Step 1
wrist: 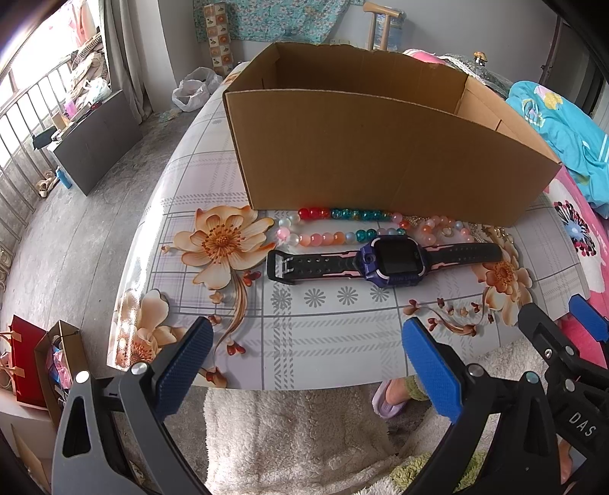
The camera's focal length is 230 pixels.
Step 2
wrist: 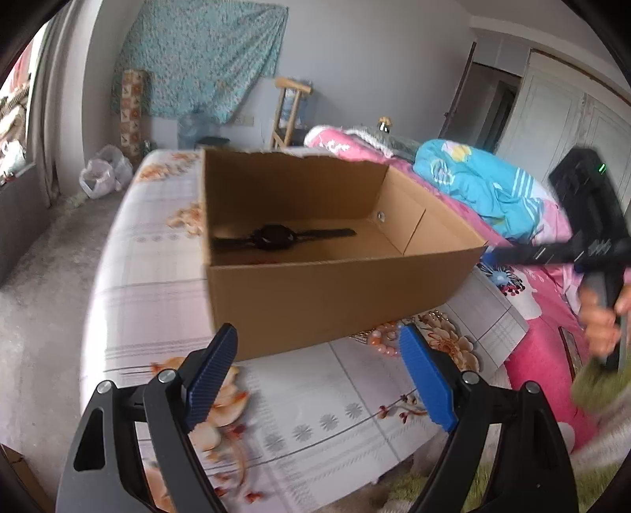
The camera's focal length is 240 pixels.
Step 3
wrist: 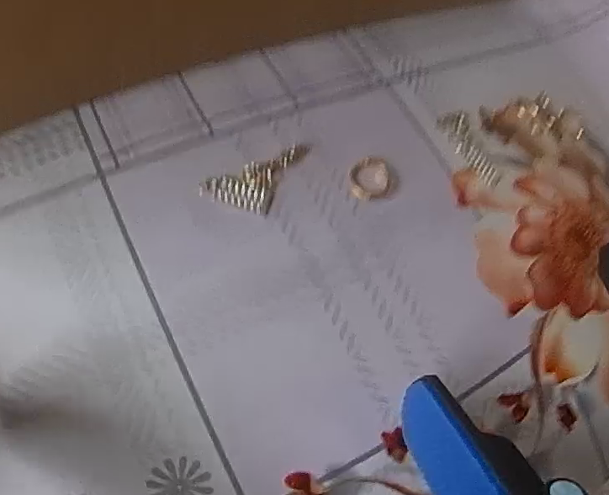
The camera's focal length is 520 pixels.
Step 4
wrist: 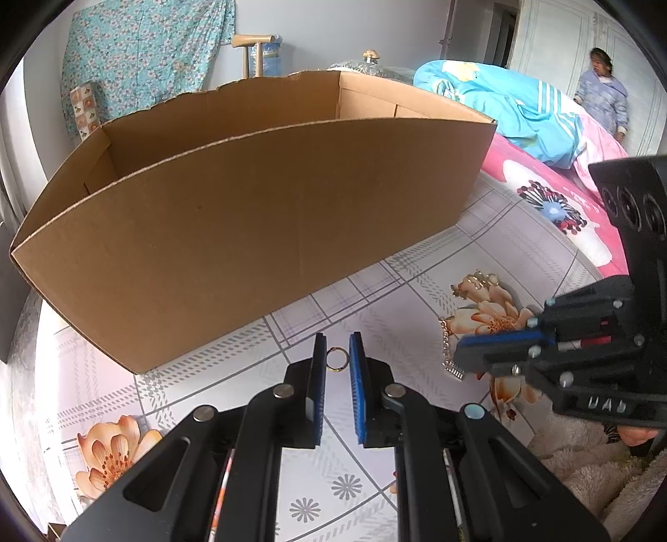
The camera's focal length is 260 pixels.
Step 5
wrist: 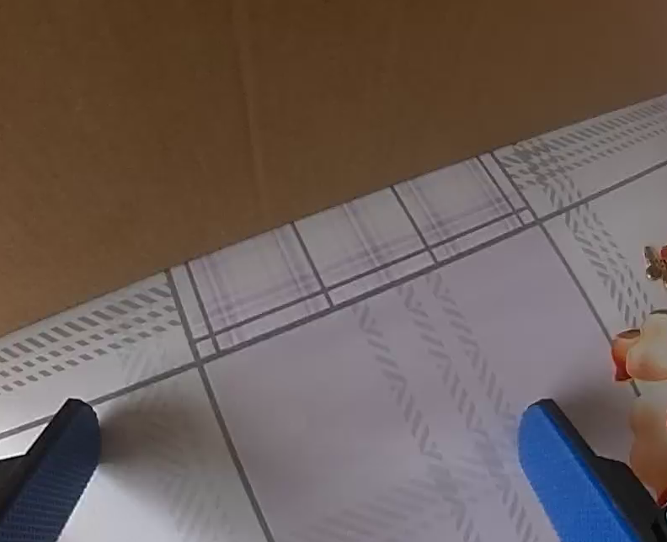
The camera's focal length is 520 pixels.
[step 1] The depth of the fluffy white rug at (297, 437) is 137 millimeters.
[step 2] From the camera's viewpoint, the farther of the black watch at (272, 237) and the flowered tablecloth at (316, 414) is the black watch.
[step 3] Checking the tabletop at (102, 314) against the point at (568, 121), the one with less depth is the tabletop at (102, 314).
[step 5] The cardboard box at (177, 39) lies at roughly 67 millimeters from the camera.
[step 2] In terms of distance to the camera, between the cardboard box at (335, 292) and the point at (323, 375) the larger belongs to the point at (323, 375).
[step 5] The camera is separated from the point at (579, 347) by 124 millimeters.
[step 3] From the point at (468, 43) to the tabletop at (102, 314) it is 168 millimeters.
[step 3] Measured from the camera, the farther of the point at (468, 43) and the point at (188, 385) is the point at (468, 43).
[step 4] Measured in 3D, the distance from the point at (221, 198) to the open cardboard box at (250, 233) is 23 millimeters.
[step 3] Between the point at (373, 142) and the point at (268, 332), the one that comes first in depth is the point at (268, 332).
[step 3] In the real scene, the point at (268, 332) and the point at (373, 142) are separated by 68 millimeters, point to point.
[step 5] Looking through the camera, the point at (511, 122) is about 136 millimeters away.
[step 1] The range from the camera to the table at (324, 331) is 153 millimeters.
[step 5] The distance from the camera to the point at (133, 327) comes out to 122 millimeters.
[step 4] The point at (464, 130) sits 126 millimeters from the camera.
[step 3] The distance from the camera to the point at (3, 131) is 129 millimeters.
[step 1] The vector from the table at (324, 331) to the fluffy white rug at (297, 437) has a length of 88 millimeters.
